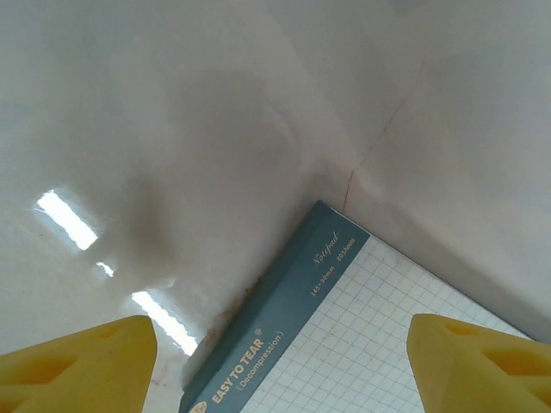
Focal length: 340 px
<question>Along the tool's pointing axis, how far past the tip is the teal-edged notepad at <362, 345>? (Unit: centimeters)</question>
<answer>2.1</answer>
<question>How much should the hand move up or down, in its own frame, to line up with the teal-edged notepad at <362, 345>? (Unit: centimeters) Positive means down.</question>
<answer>+2.9</answer>
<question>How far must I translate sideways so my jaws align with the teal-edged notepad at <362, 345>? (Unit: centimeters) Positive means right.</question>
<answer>+3.0</answer>
